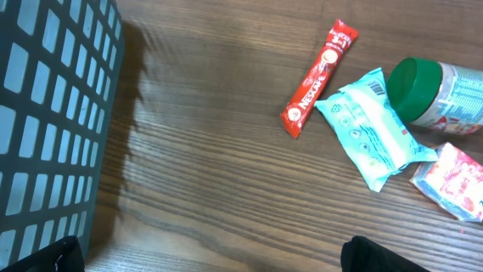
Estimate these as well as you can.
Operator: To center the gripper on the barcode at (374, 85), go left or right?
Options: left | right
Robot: right
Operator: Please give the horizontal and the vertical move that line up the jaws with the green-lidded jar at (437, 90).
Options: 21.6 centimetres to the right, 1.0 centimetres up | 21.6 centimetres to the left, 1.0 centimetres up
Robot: 21.6 centimetres to the right, 1.0 centimetres up
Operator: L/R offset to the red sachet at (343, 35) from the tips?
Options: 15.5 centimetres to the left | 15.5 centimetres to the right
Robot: 15.5 centimetres to the right
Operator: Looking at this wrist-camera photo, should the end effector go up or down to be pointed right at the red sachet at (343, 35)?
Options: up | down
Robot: up
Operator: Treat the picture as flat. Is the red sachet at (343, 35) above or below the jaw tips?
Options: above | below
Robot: above
